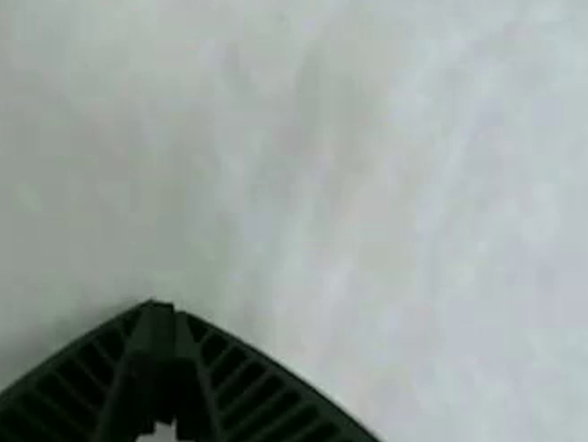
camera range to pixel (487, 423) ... 0.148 metres
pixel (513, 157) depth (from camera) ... 0.148 metres
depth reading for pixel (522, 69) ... 0.148 metres
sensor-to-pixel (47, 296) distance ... 0.134 metres
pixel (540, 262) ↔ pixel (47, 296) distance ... 0.086 metres
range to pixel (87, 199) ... 0.132 metres
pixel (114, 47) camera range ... 0.131 metres
